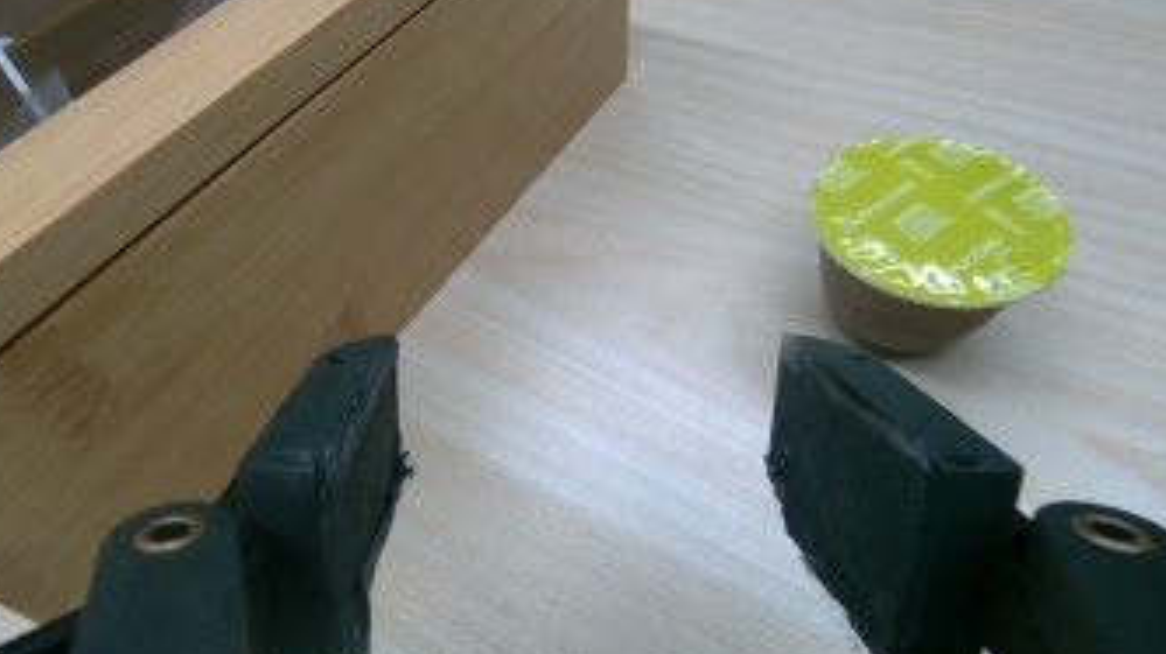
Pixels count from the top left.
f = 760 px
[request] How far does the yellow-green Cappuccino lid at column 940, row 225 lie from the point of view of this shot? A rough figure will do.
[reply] Approximately 16 cm.
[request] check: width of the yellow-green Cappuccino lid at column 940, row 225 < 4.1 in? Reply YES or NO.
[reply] YES.
